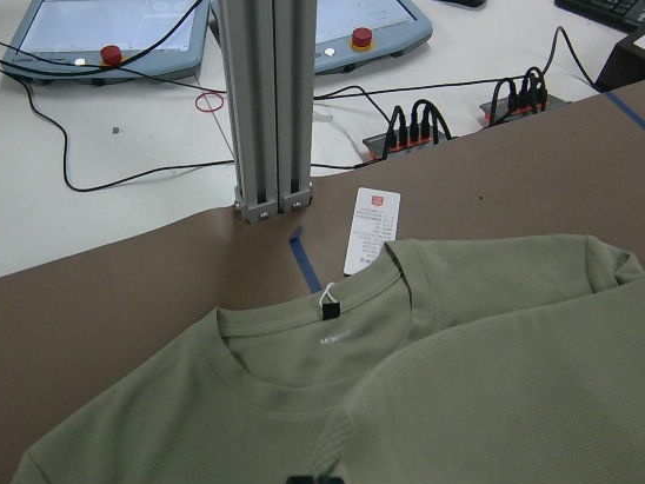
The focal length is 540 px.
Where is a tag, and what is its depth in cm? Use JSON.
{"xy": [377, 207], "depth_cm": 51.4}
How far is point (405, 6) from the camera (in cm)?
85.9
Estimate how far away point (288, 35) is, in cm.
36.4
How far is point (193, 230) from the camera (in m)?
0.501
